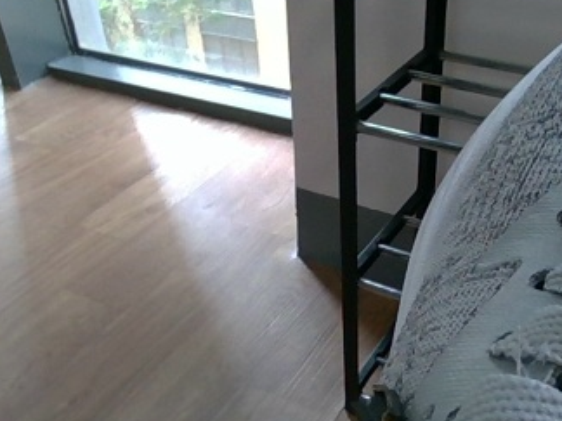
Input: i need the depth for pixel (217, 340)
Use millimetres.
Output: 958 mm
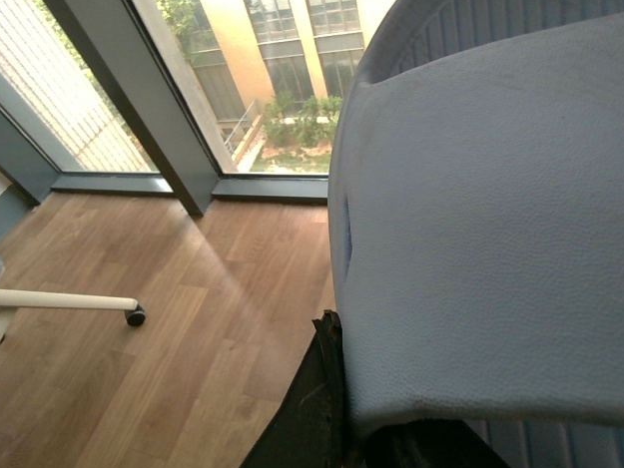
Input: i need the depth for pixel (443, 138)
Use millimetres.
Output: 73 mm
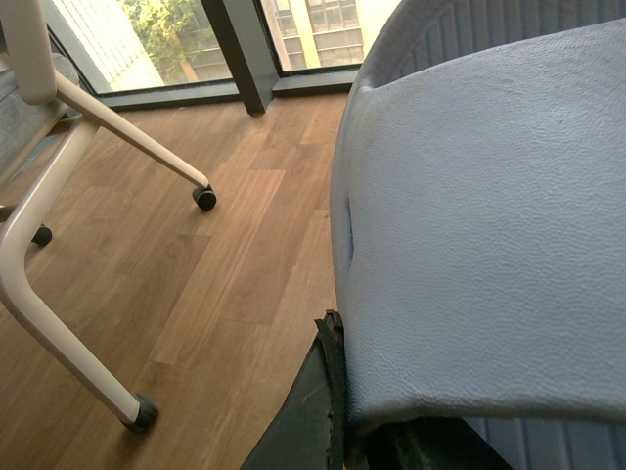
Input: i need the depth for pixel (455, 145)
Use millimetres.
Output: 69 mm
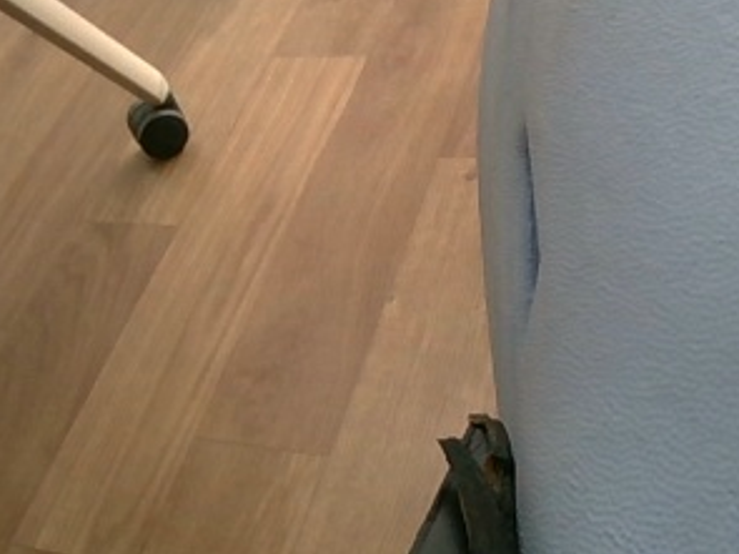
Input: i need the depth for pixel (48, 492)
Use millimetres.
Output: 761 mm
